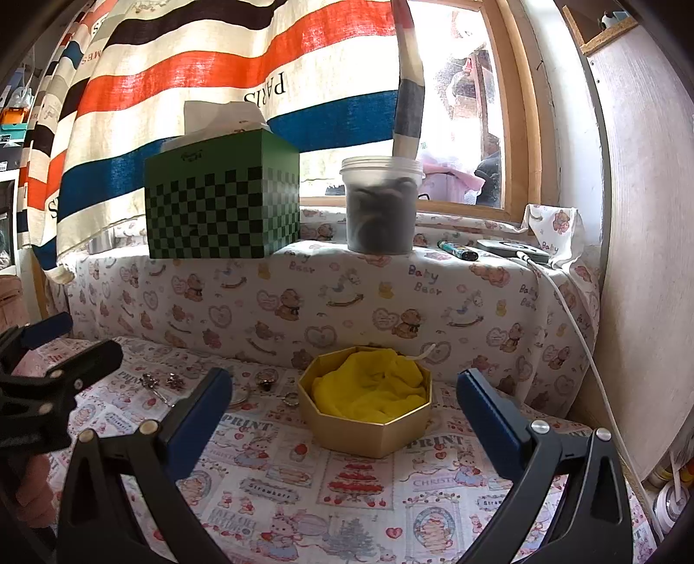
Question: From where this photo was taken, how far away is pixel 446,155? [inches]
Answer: 15.7

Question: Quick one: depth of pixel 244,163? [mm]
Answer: 223

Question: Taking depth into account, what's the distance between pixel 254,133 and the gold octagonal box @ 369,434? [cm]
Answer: 28.1

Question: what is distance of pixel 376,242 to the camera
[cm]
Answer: 27.6

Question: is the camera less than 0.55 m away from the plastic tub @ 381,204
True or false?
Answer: true

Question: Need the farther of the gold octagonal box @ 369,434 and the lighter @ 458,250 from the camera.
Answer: lighter

